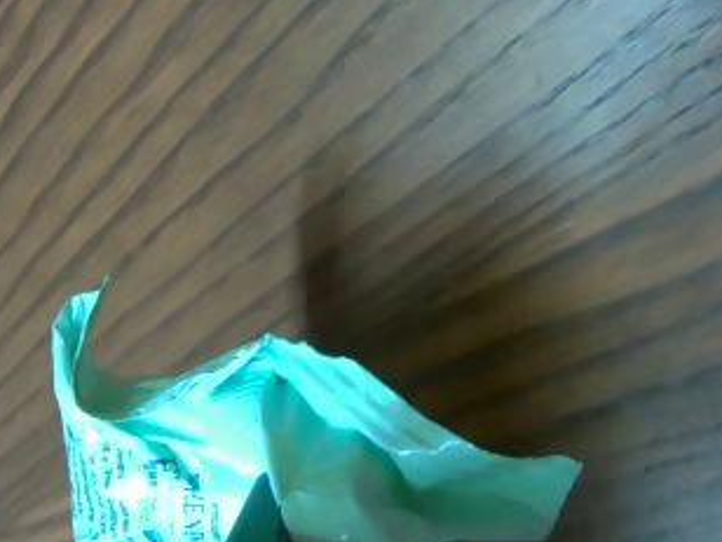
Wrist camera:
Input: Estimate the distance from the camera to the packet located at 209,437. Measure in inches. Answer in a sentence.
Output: In this image, the depth of the packet located at 209,437 is roughly 4.2 inches.
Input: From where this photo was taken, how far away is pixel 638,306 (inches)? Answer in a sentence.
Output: From the viewpoint of this photo, pixel 638,306 is 5.2 inches away.
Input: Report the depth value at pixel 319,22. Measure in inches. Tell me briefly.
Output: Pixel 319,22 has a depth from the camera of 5.6 inches.
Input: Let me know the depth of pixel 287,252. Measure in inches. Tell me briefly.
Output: The camera's distance to pixel 287,252 comes out to 6.4 inches.
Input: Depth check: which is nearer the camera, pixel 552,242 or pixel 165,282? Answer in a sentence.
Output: Of pixel 552,242 and pixel 165,282, the shallower in depth is pixel 552,242.
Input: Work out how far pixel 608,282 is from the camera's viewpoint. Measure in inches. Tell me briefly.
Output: From the lens, pixel 608,282 is about 5.3 inches away.
